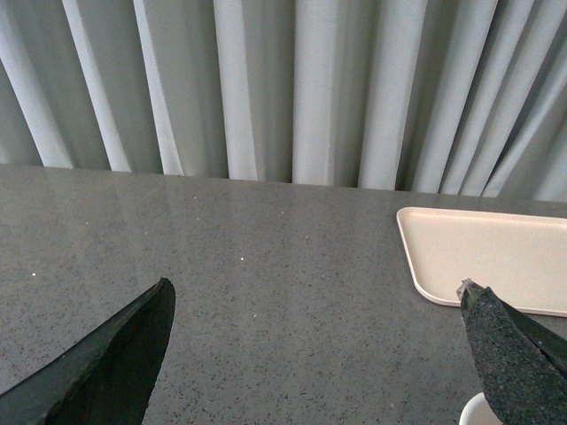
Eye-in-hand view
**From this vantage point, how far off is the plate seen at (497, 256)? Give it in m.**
Approx. 0.512 meters

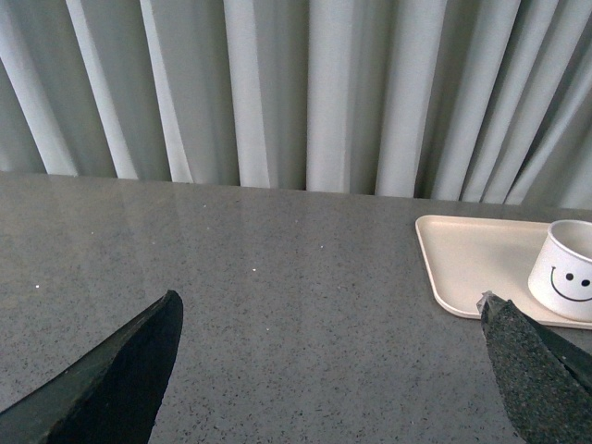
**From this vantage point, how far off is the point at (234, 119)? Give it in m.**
Approx. 0.681 meters

